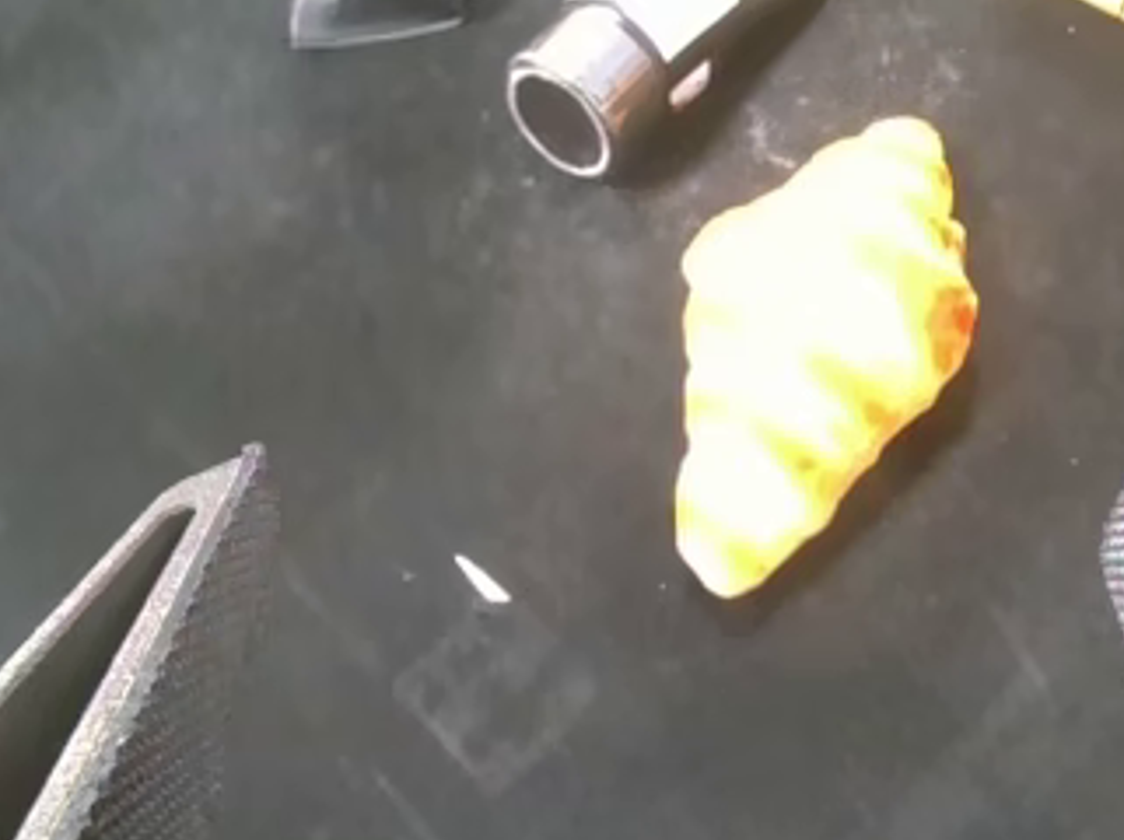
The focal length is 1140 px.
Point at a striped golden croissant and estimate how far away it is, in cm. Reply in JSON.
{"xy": [831, 309], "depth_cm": 30.6}
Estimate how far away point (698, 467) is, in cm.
32.0
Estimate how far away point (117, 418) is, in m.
0.407
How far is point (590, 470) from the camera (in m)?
0.356
